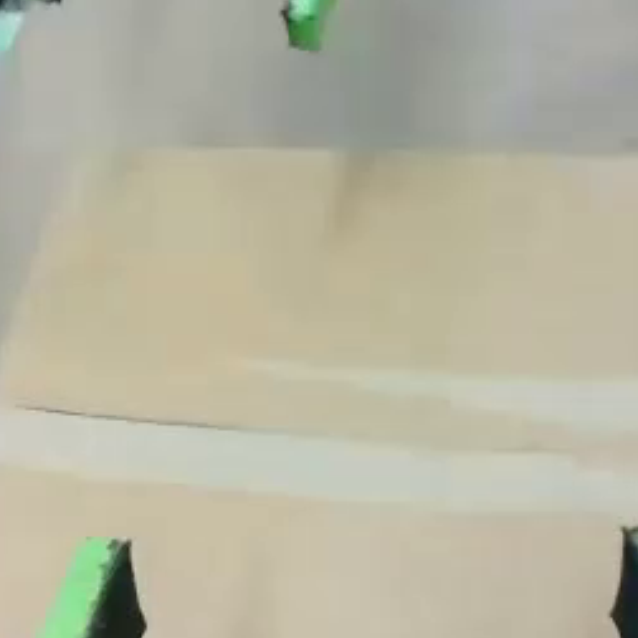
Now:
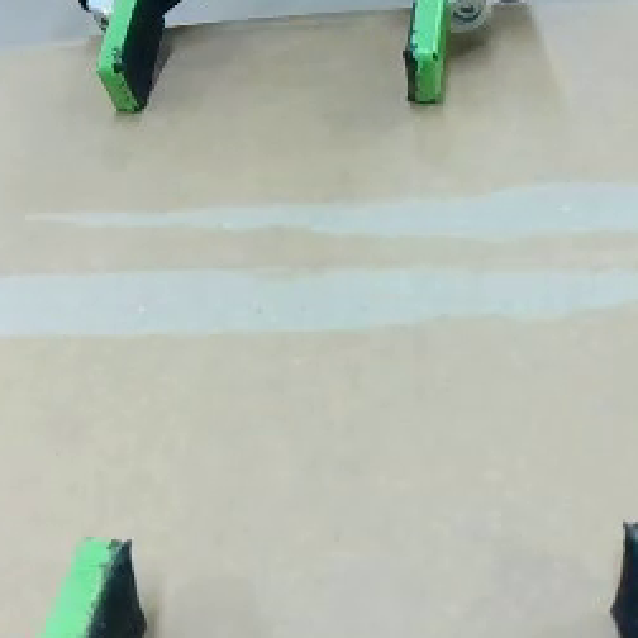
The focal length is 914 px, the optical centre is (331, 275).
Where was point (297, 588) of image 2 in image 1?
out of view
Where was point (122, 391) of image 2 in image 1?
[310, 529]
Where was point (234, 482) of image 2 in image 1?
[396, 613]
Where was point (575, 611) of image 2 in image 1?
out of view
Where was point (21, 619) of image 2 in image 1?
out of view
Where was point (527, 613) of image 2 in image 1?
out of view
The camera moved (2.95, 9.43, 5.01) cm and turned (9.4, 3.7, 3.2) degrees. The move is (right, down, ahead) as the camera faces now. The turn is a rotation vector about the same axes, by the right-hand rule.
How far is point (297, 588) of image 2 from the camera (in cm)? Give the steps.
Same point in image 1: out of view, so can't triangulate
Depth ≈ 16.5 cm
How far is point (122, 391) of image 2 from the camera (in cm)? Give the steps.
Same point in image 1: (310, 529)
Lens distortion: too large to triangulate
Depth ≈ 20.3 cm
